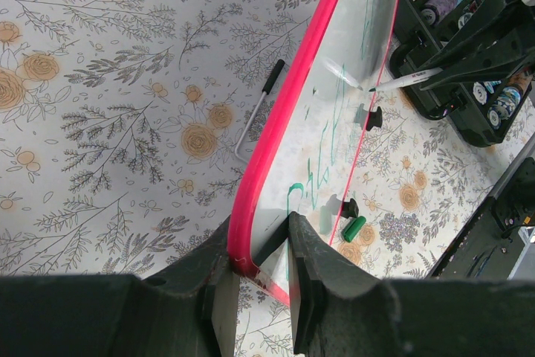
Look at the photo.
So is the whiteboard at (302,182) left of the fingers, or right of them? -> From what I can see, right.
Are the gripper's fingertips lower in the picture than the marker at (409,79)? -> Yes.
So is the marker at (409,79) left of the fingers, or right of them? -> From what I can see, right.
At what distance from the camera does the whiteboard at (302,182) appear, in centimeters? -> Around 15.1 centimetres.
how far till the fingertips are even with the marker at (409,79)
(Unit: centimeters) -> Roughly 20.5 centimetres ahead of the tips.
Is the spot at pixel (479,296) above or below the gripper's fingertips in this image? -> In the image, the spot at pixel (479,296) is below the gripper's fingertips.
